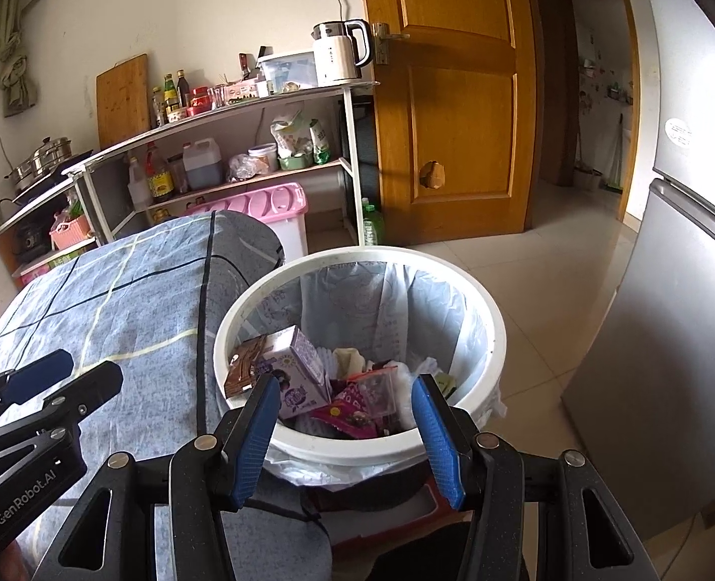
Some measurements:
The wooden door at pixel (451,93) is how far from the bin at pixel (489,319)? I get 115.4 centimeters.
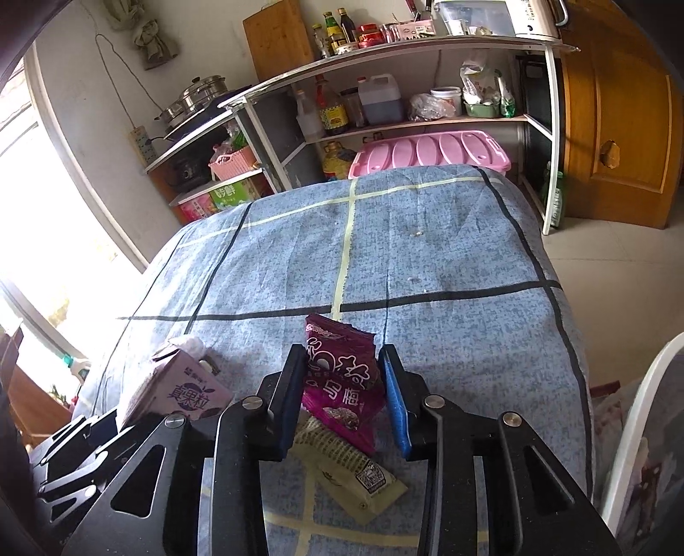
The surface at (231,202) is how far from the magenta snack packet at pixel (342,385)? I get 122.5 centimeters.
